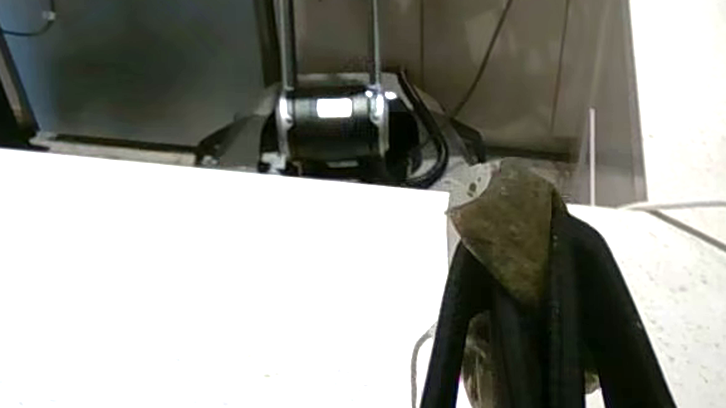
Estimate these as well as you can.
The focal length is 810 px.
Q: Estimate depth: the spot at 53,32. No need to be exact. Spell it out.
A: Six feet.
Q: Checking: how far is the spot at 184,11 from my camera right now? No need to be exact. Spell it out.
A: Six feet.
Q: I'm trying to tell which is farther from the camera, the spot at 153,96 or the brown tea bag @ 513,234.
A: The spot at 153,96.
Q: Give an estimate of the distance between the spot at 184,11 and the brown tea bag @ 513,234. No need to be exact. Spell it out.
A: Six feet.
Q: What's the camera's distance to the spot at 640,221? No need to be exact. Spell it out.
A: Two feet.
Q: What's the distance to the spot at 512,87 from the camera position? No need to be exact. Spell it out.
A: Six feet.
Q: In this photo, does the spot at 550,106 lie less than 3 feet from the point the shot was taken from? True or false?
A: False.
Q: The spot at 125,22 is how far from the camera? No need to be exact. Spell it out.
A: Six feet.
